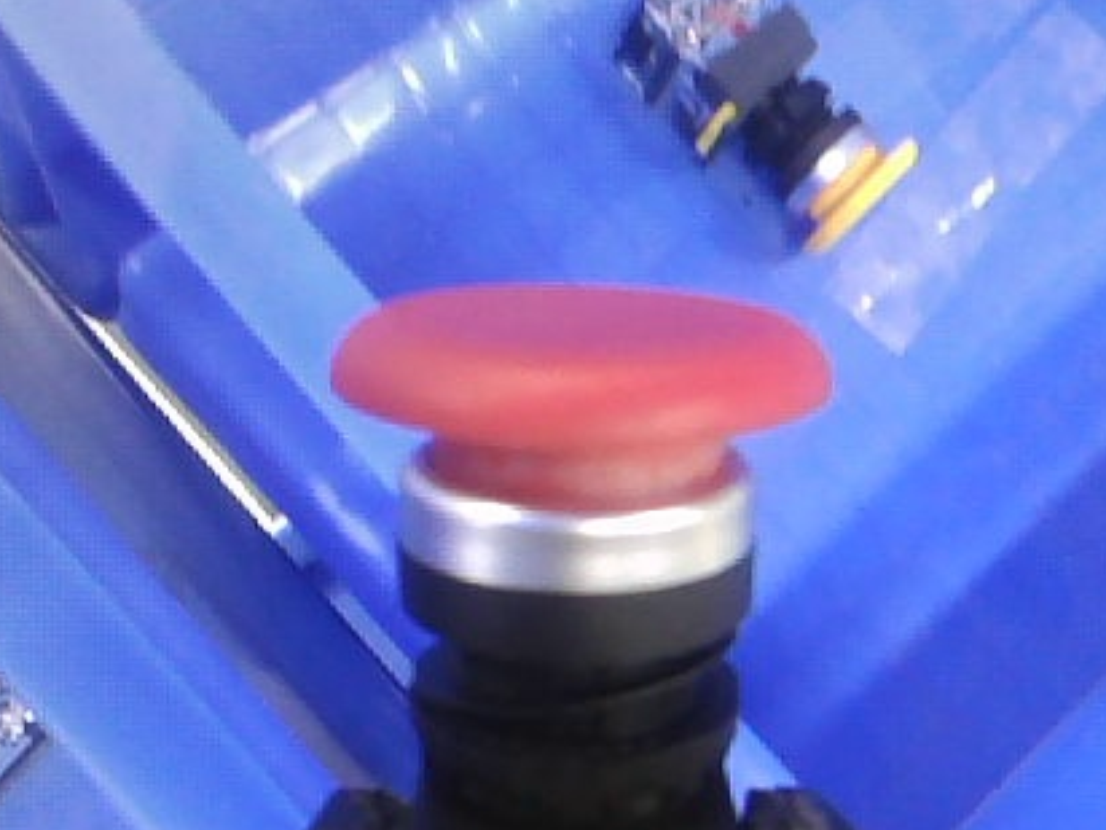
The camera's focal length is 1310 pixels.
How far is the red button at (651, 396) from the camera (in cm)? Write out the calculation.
Physical size ≈ 3.7 cm
Opposite edges: (344, 396), (828, 396)
Size in the image = 828 − 344 = 484 px
Depth = focal length × physical size / size in the image = 1310 × 3.7 / 484 = 10.0 cm
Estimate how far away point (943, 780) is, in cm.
35.7
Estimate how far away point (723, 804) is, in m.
0.110
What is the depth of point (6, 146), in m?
0.275
